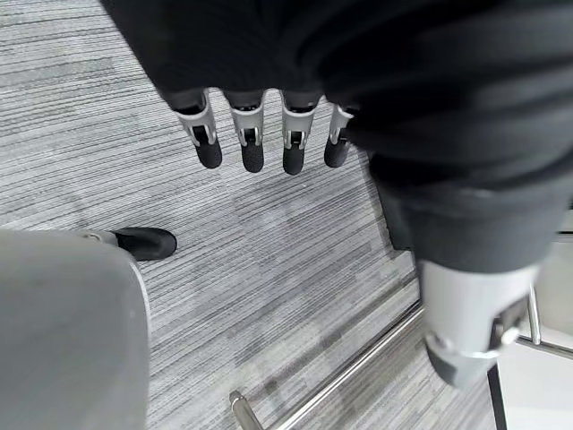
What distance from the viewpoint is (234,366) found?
2.246 feet

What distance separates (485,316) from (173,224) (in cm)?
63.4

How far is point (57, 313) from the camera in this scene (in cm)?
9.7

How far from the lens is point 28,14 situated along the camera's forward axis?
0.488 meters

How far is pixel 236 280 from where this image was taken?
0.684 meters

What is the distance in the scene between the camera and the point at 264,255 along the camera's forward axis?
0.718 m

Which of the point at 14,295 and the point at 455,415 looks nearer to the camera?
the point at 14,295

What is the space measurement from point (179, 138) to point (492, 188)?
2.198 ft

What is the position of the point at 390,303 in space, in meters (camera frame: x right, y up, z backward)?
(0.337, -0.247, -0.963)

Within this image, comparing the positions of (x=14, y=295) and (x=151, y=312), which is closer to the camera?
(x=14, y=295)

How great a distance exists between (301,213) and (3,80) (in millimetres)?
636

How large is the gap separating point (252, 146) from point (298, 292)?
0.632 metres

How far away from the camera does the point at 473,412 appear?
4.110ft

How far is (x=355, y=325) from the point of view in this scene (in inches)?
34.78

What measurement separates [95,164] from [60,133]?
0.241 feet

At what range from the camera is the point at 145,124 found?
0.583 metres

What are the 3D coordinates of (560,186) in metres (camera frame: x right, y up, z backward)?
(0.043, 0.007, -0.045)

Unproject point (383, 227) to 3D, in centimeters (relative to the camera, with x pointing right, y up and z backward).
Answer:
(30.3, 1.4, -93.1)

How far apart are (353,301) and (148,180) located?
2.145ft

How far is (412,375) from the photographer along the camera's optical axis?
3.383ft

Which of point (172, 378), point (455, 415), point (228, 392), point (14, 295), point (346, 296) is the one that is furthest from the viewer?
point (455, 415)

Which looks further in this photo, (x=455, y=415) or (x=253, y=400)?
(x=455, y=415)

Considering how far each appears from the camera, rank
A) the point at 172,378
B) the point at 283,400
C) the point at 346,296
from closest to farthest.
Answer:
the point at 172,378, the point at 283,400, the point at 346,296
